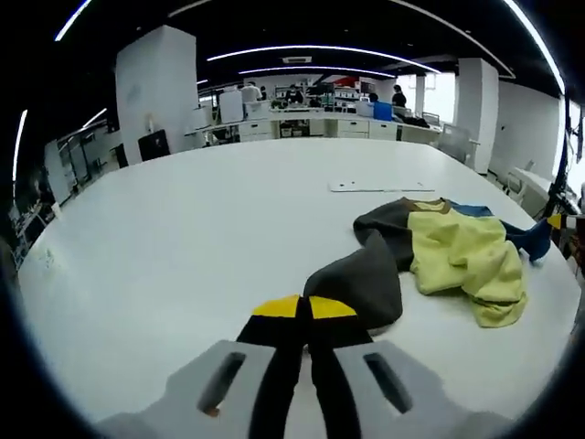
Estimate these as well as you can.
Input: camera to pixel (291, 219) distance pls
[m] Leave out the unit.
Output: 0.3
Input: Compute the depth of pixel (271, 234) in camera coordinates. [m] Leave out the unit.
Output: 0.3
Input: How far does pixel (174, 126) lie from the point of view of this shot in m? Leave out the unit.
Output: 1.8
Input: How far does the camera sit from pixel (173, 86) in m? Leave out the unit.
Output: 1.7
